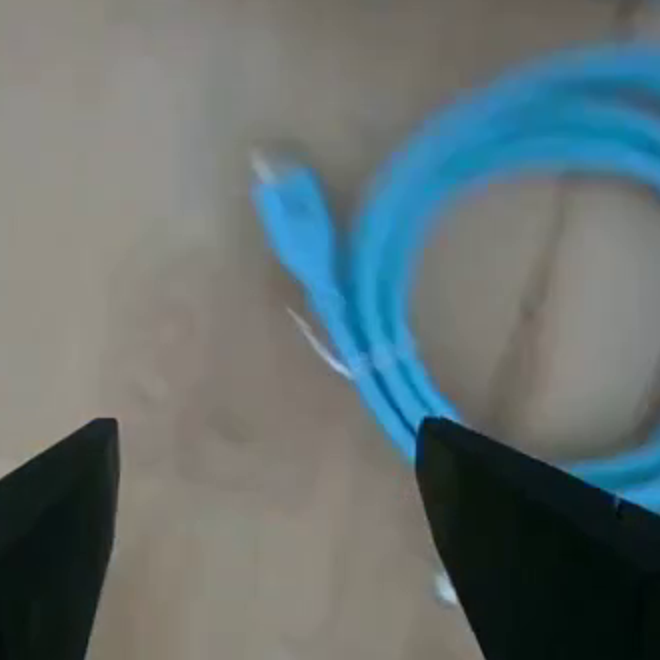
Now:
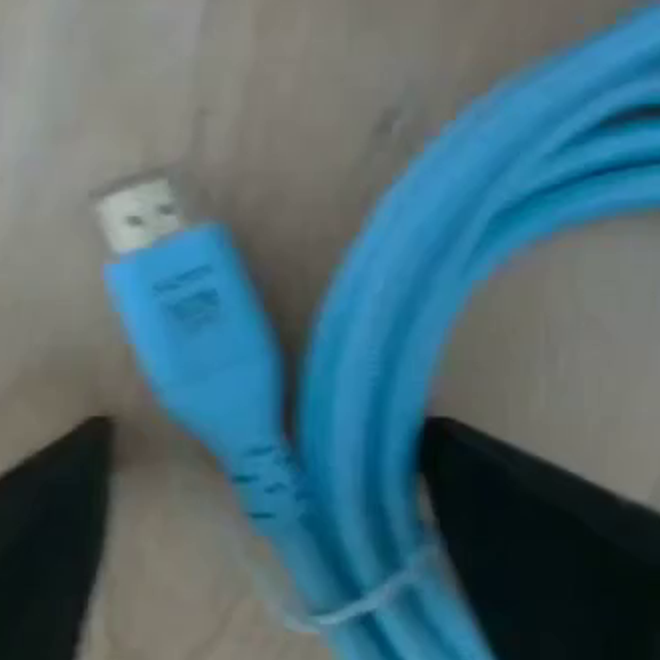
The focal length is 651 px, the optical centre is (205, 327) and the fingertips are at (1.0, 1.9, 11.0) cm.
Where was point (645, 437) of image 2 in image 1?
[501, 300]
